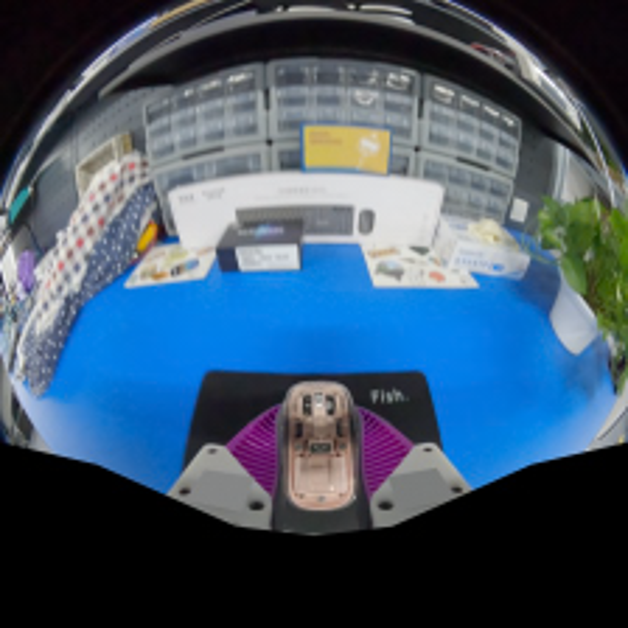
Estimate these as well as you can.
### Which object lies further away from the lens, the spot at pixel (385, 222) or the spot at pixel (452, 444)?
spot at pixel (385, 222)

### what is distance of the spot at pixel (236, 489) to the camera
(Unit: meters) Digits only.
0.069

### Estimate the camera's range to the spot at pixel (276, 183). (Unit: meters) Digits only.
0.389

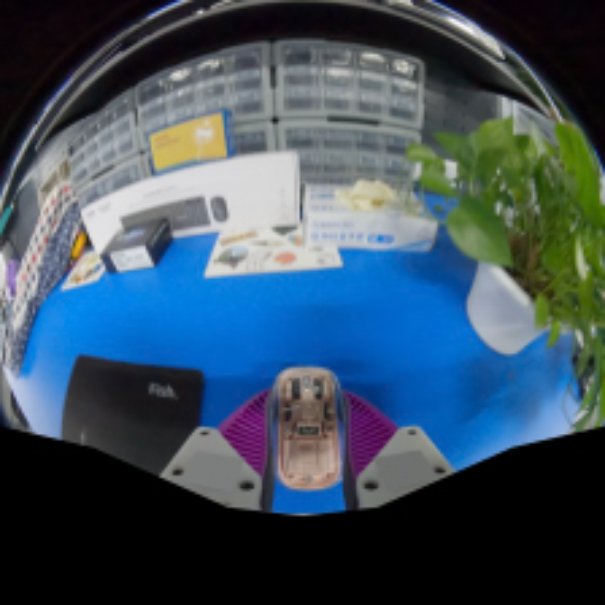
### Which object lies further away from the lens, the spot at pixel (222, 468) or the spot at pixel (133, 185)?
spot at pixel (133, 185)

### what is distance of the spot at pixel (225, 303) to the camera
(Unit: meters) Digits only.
0.304

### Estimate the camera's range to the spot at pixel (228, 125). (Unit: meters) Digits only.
0.287

